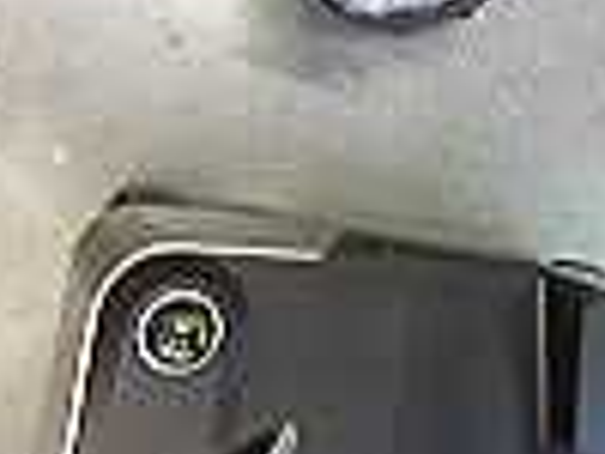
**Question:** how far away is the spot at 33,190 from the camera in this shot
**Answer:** Estimated at 24.7 in.

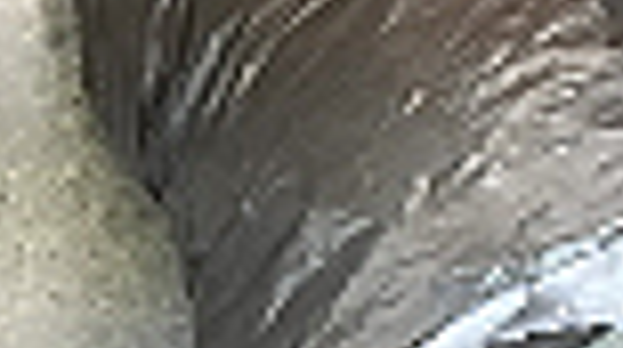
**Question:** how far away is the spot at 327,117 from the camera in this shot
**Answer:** Estimated at 10.2 in.

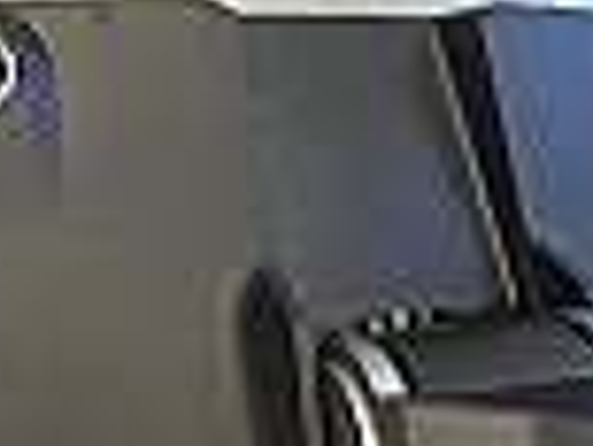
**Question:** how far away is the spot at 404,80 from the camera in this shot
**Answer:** Estimated at 22.3 in.

